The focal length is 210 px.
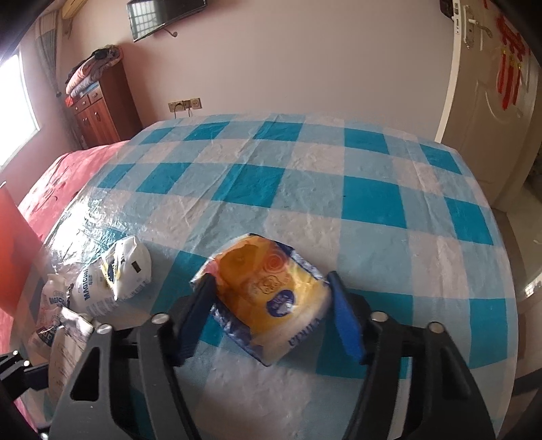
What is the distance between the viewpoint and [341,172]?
0.626ft

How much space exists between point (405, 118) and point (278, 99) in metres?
0.803

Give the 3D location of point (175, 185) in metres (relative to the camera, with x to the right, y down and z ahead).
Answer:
(-0.103, -0.041, 0.203)

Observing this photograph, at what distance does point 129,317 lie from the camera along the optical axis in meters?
0.115

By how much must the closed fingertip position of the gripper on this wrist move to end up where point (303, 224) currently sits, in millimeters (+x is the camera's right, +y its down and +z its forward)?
(22, -36, 26)

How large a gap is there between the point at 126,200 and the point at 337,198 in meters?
0.228

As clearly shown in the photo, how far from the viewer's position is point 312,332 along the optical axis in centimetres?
10.5

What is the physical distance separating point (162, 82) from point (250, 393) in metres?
1.887

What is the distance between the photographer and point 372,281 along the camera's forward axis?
0.394 feet

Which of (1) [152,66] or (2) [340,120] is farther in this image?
(1) [152,66]

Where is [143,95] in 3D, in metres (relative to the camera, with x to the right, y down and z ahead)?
(-1.165, -1.158, 1.336)

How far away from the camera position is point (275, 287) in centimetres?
10.8

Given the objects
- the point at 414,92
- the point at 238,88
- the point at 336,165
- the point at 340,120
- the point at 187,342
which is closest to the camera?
the point at 187,342

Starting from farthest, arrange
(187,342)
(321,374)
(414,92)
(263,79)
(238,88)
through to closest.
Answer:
1. (238,88)
2. (263,79)
3. (414,92)
4. (321,374)
5. (187,342)

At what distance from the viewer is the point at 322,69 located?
922 millimetres

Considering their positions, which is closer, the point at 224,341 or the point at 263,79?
the point at 224,341

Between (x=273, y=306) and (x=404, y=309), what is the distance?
0.273 ft

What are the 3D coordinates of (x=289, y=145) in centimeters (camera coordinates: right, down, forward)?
(1.9, -9.0, 22.8)

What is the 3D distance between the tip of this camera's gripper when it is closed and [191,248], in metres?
0.068

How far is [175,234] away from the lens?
0.160 metres

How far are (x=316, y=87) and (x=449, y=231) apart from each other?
120.7 cm

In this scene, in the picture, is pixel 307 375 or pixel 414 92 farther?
pixel 414 92

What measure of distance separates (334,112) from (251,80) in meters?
0.560

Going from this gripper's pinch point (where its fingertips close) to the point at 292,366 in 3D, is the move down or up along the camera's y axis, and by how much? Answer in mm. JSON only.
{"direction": "down", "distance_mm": 41}

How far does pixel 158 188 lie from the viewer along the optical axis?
20.5cm

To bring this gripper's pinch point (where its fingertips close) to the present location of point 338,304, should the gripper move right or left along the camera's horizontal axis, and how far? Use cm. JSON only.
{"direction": "right", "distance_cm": 3.1}

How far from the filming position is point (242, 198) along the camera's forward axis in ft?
0.587
